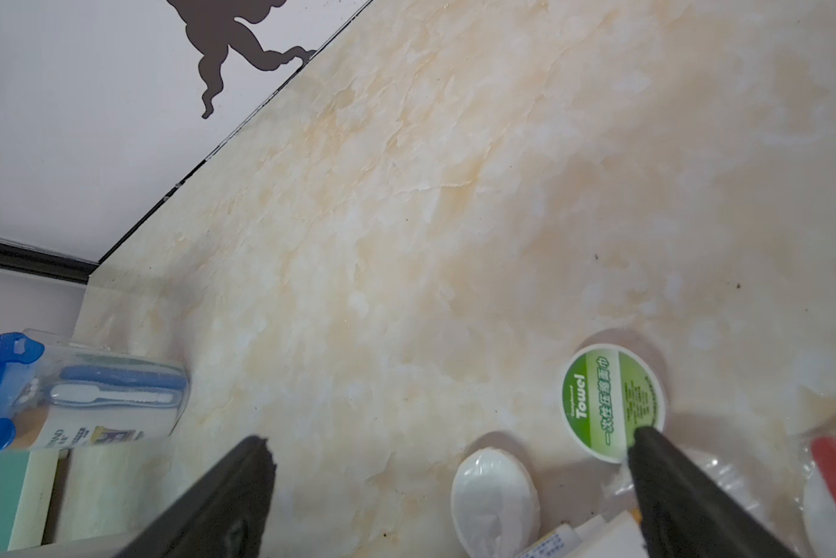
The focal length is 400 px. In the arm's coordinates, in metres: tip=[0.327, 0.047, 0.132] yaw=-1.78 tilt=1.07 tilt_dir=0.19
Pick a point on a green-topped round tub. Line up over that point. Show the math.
Green-topped round tub: pixel (612, 403)
Going straight down, the gripper lands at: (612, 454)
Offset right in the image: about 0.004 m
Offset up in the image: about 0.020 m
Image right, in the arm's axes = (cos(yaw), sin(yaw)) = (cos(-1.78), sin(-1.78)) = (-0.208, -0.978)
Image up, in the arm's axes = (-sin(yaw), cos(yaw)) = (0.978, -0.208)
Move = offset right * image right + offset up * image up = 0.004 * (-0.208, -0.978) + 0.020 * (0.978, -0.208) = (0.019, -0.008) m
New position = tip + move = (0.327, 0.047) + (0.019, -0.008) = (0.346, 0.039) m
Distance to move = sqrt(0.019^2 + (-0.008)^2) = 0.021 m
Lined up already (within 0.02 m)? 0.021 >= 0.02, so no
